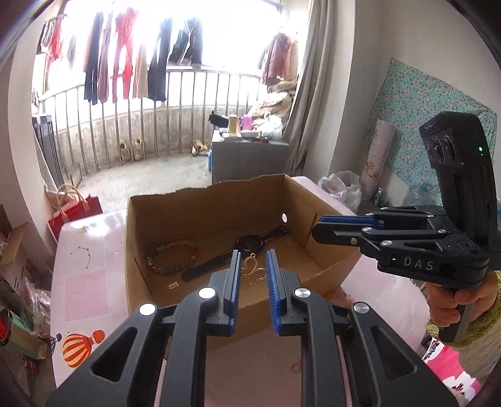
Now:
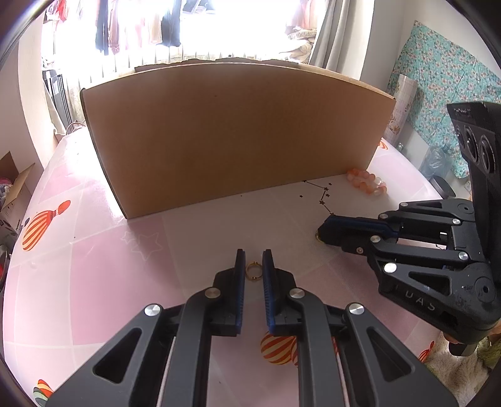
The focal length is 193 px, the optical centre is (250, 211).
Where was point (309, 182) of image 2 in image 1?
hidden
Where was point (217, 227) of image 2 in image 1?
[238, 364]
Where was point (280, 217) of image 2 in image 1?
[277, 351]
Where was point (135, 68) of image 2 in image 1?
[134, 196]
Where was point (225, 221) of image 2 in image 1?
[243, 360]
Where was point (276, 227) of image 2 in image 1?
[276, 359]
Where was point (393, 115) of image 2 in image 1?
[372, 161]
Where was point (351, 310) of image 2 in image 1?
on the gripper
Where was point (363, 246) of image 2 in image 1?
moved
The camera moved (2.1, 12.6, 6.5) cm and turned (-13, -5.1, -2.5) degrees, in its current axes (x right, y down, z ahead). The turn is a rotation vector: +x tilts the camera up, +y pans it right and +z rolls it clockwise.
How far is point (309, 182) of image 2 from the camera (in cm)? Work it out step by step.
In image 1: hidden, so can't triangulate
Depth by eye ~ 19.7 cm
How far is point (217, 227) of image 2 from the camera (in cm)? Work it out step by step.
In image 1: (238, 364)
Lens distortion: too large to triangulate
Depth by eye ~ 14.8 cm
